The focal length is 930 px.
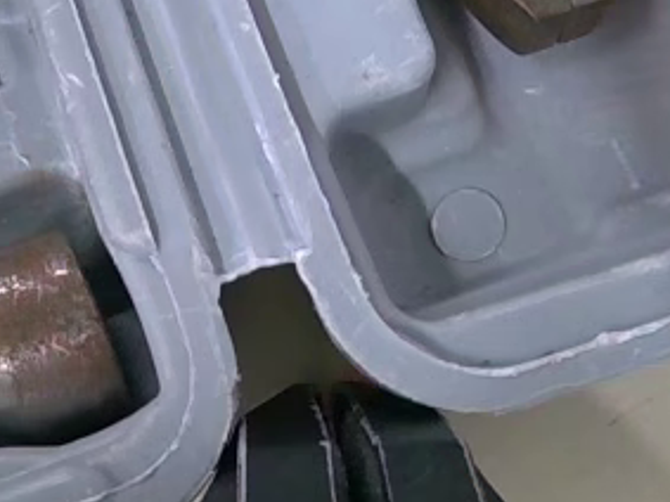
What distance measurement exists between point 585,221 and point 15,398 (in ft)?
0.197

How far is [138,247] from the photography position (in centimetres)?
8.4

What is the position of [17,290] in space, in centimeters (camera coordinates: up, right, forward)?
(-0.3, -2.9, 8.3)

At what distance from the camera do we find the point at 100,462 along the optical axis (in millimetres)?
79

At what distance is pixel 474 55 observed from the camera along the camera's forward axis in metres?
0.102

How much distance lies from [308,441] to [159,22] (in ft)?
0.139

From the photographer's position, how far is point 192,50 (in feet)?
0.296

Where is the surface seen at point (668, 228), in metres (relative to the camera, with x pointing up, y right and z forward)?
(0.002, 0.033, 0.097)

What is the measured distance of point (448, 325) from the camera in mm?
86

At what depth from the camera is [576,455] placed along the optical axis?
101mm

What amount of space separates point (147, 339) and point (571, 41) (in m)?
0.055

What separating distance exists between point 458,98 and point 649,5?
24mm

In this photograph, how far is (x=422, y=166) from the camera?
0.320 ft

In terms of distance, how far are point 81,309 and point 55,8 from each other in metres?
0.029

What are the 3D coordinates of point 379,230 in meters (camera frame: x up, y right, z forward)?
(0.002, 0.004, 0.096)

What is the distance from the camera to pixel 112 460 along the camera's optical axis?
3.11 inches

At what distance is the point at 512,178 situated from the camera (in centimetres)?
10.0

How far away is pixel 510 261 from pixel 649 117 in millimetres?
22
